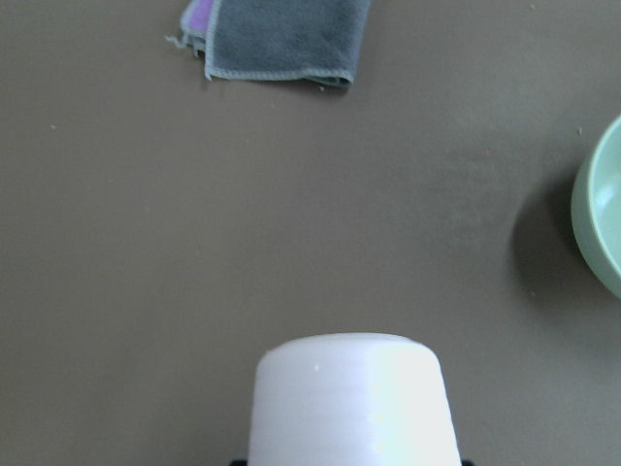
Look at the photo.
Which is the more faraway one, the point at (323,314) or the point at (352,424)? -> The point at (323,314)
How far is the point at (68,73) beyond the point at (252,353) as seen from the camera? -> 4.4 cm
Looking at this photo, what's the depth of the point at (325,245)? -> 29.5 cm
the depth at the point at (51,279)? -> 29.3 cm
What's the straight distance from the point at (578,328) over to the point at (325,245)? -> 16.7 cm
